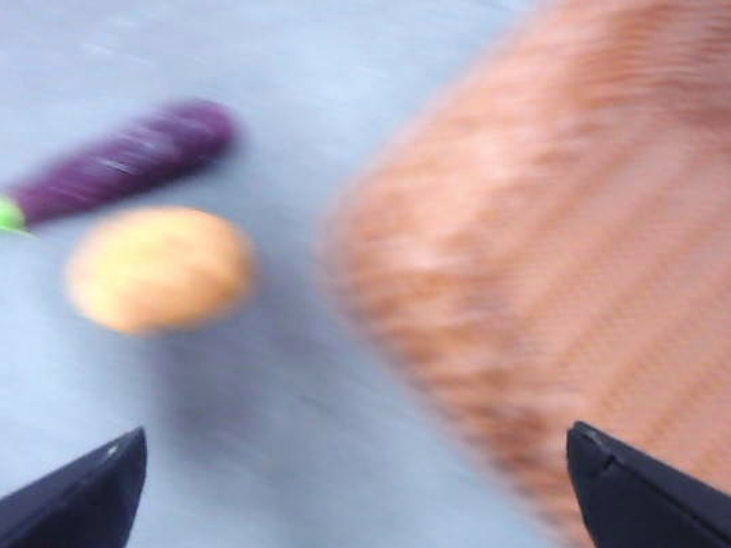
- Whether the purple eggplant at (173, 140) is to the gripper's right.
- No
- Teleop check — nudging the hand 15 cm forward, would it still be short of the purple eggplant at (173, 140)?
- Yes
